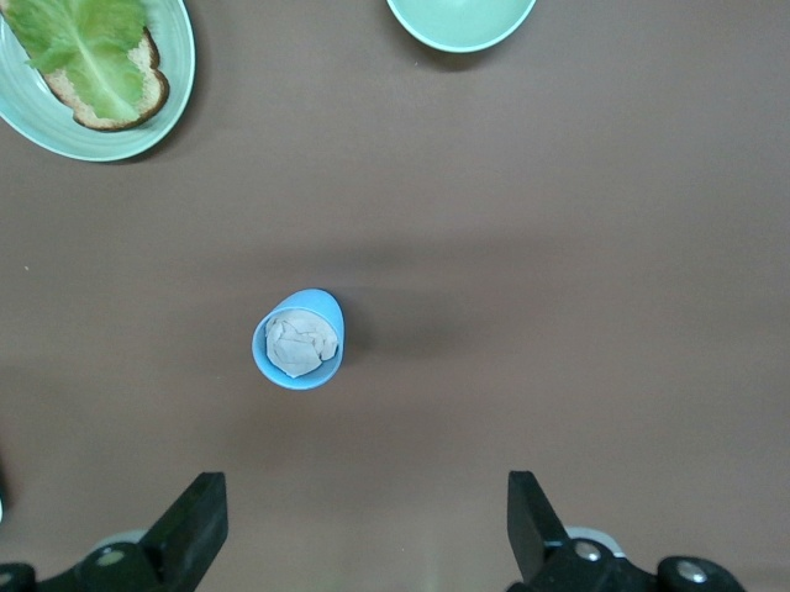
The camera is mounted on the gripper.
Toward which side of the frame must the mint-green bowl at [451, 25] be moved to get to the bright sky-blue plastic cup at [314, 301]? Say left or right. left
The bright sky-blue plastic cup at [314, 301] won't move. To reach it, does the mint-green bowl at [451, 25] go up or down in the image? down
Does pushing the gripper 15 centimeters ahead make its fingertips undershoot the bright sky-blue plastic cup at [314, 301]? Yep.
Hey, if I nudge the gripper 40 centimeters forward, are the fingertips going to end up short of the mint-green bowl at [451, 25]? Nope.
